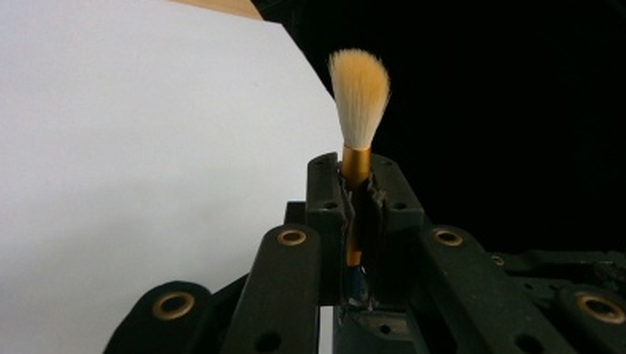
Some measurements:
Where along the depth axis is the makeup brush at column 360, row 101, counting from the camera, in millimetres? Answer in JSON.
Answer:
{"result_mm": 87}
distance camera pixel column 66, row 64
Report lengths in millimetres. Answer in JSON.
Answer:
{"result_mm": 252}
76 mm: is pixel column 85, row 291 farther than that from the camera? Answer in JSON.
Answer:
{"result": true}
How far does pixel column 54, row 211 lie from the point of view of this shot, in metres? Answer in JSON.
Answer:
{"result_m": 0.20}
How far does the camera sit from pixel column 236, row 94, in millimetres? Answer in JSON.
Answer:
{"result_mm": 347}
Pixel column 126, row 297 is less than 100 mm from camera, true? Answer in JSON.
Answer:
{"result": false}
